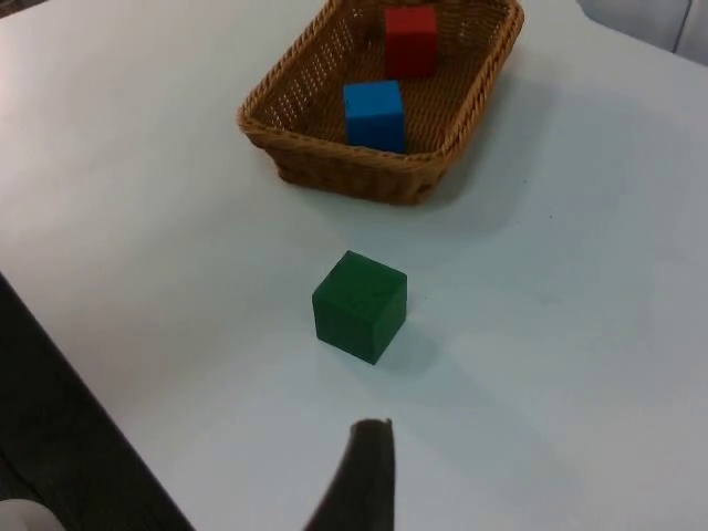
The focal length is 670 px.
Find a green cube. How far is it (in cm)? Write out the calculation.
Pixel: (360, 306)
Edges: (339, 348), (380, 263)
Size in pixels = sqrt((380 - 339)**2 + (348 - 263)**2) = 94 px
Actual size ~ 6.7 cm
Depth = focal length * actual size / size in pixels = 670 * 6.7 / 94 = 47.8 cm
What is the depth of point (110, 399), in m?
0.47
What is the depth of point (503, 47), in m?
0.63
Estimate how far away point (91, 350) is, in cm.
49.3
